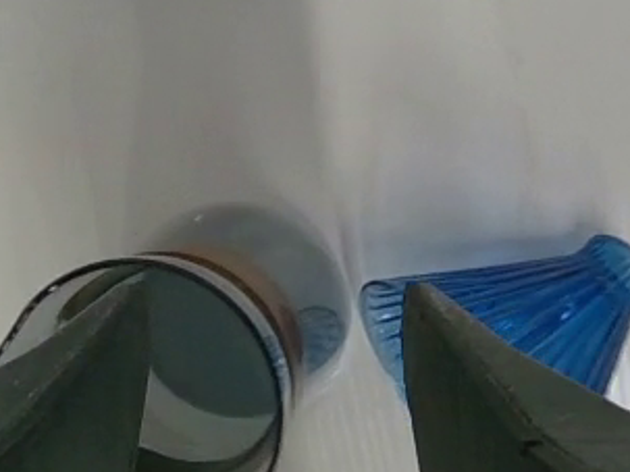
[request] The surface at (462, 42) is how far from the camera?
[reply] 30.4 centimetres.
[request] Which is farther from the spot the photo was taken from, the surface at (520, 466) or the surface at (80, 258)?
[reply] The surface at (80, 258).
[request] Kindly provide the distance between the surface at (285, 200) and the surface at (626, 337).
[reply] 13.7 centimetres.
